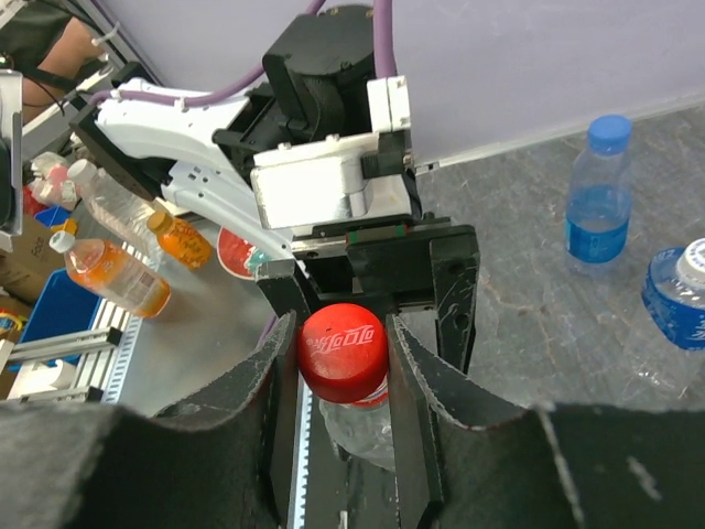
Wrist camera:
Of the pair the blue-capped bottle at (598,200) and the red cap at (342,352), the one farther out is the blue-capped bottle.
